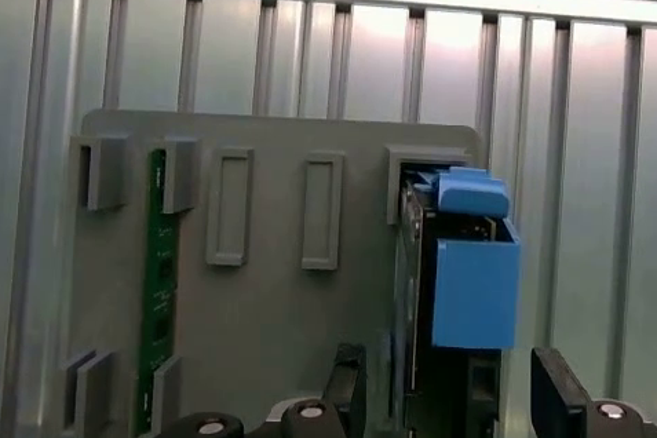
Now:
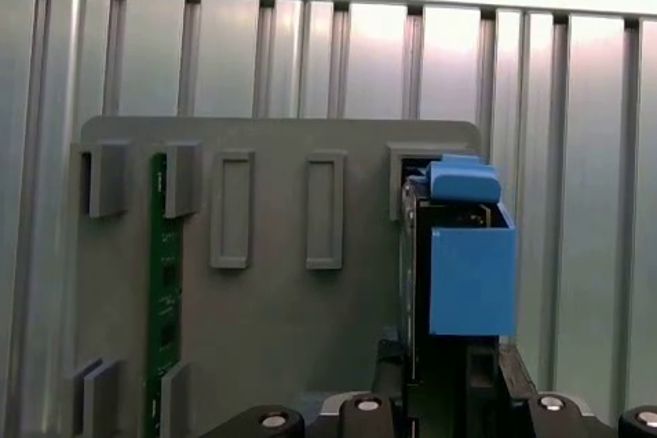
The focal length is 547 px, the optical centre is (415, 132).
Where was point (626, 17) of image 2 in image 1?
[628, 24]
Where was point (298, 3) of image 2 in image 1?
[299, 4]
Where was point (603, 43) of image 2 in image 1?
[605, 49]
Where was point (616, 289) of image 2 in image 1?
[611, 295]
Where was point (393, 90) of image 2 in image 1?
[393, 92]
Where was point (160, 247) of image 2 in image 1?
[157, 242]
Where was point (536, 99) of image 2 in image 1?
[536, 104]
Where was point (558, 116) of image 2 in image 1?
[557, 121]
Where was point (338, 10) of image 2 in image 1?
[339, 11]
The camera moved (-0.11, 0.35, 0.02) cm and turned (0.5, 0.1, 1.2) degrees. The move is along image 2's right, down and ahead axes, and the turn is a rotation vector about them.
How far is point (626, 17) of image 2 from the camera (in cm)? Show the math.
Same point in image 1: (628, 24)
Lens distortion: small
Corrected for the turn = (628, 24) rotated by (-0.5, -0.1, -1.2) degrees = (624, 25)
Disparity in y = 25 - 17 = 8 px, too small to triangulate
Depth by eye: about 29.8 cm
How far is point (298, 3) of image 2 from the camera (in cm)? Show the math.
Same point in image 1: (299, 4)
Lens distortion: small
Corrected for the turn = (299, 4) rotated by (-0.5, -0.1, -1.2) degrees = (296, 11)
Disparity in y = 11 - 3 = 8 px, too small to triangulate
Depth by eye: about 29.1 cm
